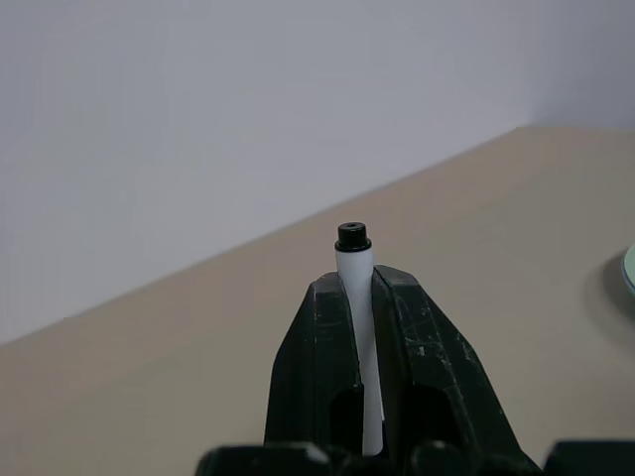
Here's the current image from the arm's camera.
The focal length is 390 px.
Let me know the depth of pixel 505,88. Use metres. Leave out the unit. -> 0.838
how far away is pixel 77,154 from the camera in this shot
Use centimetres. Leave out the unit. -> 50.4
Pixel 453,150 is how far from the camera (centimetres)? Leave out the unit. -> 82.6
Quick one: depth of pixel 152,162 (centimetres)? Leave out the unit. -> 55.0
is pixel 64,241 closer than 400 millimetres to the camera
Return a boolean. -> False
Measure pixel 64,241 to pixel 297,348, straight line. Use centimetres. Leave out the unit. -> 57.7
